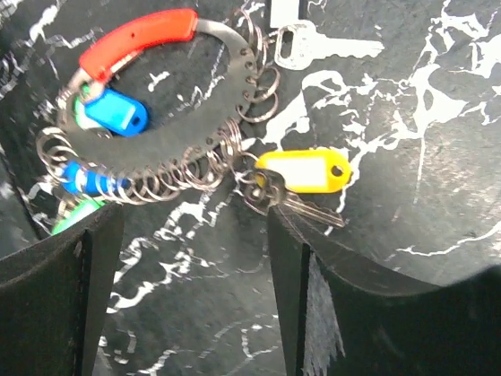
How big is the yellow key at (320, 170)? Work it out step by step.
Real size ≈ 3.8 cm
Edges: (273, 170), (349, 170)
Apparent size = 349 - 273 = 76 px
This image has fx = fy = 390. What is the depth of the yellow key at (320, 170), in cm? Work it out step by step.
Distance = focal length * real size / apparent size = 390 * 3.8 / 76 = 19.5 cm
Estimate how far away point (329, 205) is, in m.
0.198
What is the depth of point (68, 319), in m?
0.092
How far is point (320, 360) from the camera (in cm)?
8.0
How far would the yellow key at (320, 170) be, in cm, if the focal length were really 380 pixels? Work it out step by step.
Distance = focal length * real size / apparent size = 380 * 3.8 / 76 = 19.0 cm
